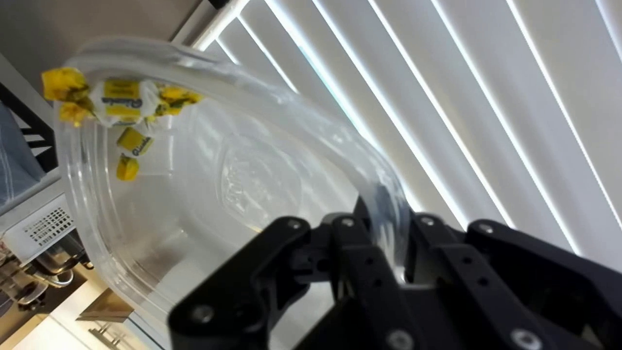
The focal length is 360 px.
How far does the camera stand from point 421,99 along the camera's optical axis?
1.943 ft

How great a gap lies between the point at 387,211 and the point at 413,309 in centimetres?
5.5

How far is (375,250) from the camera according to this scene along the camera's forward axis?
0.10m

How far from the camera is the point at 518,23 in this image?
470 millimetres

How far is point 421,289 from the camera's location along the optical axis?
96 mm

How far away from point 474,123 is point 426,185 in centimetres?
16.0

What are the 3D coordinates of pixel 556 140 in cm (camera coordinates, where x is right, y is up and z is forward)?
(36.5, 5.3, 53.4)

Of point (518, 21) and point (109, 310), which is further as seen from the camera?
point (109, 310)

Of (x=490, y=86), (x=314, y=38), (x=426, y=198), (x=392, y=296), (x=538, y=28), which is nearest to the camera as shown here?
(x=392, y=296)

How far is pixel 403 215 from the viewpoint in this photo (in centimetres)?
14.1

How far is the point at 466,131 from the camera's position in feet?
1.94

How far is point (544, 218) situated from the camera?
0.62m

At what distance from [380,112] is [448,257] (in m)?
0.56

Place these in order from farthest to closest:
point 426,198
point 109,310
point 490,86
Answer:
point 109,310, point 426,198, point 490,86

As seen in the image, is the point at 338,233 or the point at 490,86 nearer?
the point at 338,233

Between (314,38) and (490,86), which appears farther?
(314,38)

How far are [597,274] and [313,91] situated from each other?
61.5 centimetres

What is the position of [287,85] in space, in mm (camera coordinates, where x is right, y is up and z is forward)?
(-49, 177, 698)

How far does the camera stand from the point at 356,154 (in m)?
0.14

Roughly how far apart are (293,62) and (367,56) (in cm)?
14.6

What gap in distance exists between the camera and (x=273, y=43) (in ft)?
2.14

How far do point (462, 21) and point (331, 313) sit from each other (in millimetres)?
522

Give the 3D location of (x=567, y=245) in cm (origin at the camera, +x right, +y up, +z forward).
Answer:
(45.2, -12.4, 63.3)
